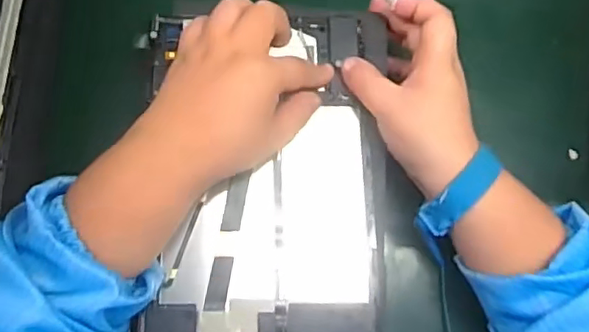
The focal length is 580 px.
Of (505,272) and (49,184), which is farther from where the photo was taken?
(505,272)

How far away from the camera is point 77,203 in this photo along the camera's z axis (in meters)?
0.319

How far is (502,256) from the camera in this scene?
366mm

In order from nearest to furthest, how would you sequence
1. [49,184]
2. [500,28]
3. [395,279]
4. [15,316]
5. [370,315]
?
[15,316] < [49,184] < [370,315] < [395,279] < [500,28]

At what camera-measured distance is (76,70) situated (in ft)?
1.386

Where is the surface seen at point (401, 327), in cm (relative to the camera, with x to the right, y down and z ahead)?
(7.5, 11.4, 41.9)

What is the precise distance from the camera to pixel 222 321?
0.357 metres

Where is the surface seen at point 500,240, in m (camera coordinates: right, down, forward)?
(0.124, 0.045, 0.365)

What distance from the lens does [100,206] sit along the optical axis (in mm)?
318

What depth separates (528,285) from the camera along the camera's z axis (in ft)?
1.178

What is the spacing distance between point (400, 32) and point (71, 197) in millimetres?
251

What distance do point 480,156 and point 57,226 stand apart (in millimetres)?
255

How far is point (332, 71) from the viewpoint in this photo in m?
0.397

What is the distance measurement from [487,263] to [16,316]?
27.3 centimetres

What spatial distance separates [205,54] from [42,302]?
0.546ft

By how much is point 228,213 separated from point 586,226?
0.714 ft

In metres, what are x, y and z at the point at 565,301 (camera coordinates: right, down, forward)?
(0.156, 0.078, 0.351)

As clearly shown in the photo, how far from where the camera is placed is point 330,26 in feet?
1.338

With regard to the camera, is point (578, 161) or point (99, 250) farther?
point (578, 161)

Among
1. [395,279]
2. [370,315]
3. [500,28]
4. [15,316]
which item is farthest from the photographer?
[500,28]

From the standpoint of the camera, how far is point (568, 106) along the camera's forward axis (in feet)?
1.517

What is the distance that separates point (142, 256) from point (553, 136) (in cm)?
32.6
